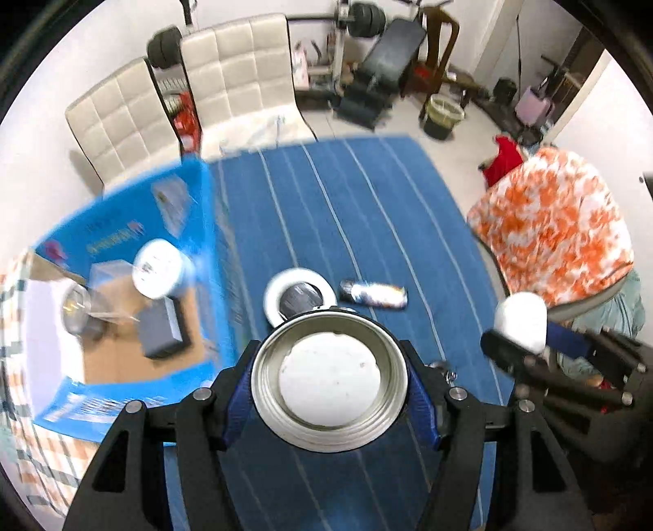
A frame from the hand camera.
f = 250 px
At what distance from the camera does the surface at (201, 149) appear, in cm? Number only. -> 72.9
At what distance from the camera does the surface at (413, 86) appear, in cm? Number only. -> 154.3
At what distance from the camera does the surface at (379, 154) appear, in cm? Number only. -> 36.4
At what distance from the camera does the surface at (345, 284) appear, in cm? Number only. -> 28.5
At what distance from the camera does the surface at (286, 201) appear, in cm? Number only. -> 32.2
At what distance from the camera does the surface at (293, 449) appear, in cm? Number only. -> 22.4
